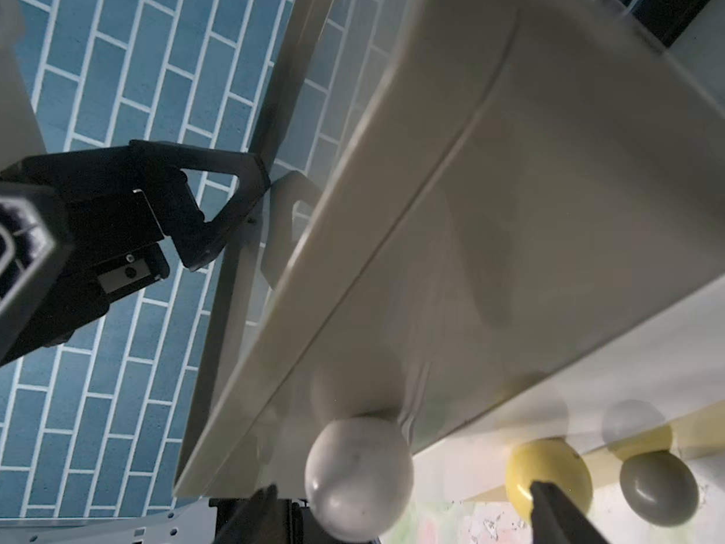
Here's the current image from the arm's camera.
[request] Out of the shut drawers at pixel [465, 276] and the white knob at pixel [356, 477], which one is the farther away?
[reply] the white knob
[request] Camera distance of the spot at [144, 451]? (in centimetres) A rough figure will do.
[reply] Looks like 68cm.
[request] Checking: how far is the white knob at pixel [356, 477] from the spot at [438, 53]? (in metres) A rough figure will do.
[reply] About 0.09m apart.
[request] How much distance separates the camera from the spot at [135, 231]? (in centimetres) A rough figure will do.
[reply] It's about 21cm away.
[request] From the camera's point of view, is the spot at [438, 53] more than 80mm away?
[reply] nope
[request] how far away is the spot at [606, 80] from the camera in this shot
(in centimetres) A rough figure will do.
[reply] Somewhere near 4cm.
